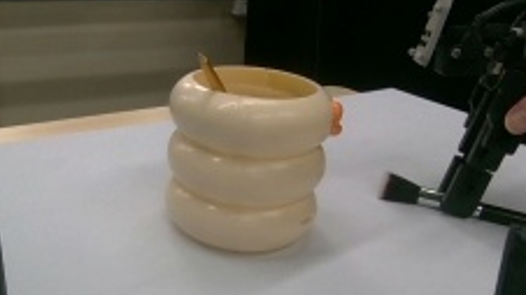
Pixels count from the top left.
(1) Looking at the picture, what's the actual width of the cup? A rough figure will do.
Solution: approximately 96 millimetres
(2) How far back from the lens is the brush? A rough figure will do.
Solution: approximately 399 millimetres
